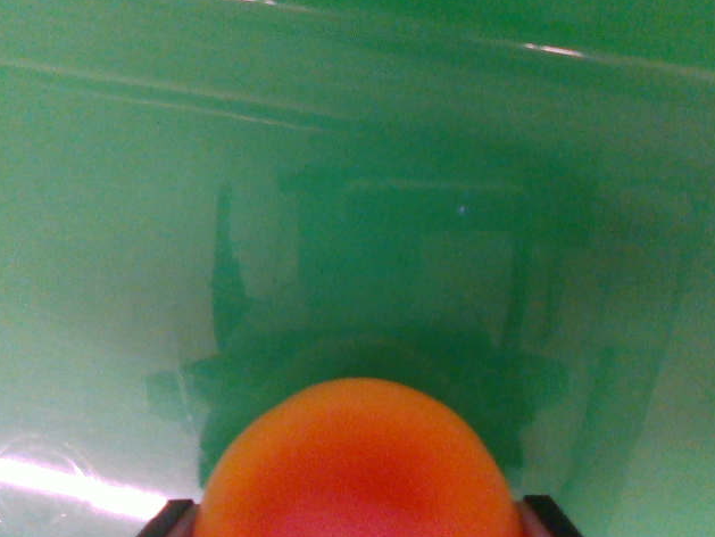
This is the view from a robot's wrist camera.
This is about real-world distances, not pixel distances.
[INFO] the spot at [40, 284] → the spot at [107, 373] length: 1.0 inches
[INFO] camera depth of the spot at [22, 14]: 5.9 inches
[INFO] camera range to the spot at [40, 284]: 6.1 inches
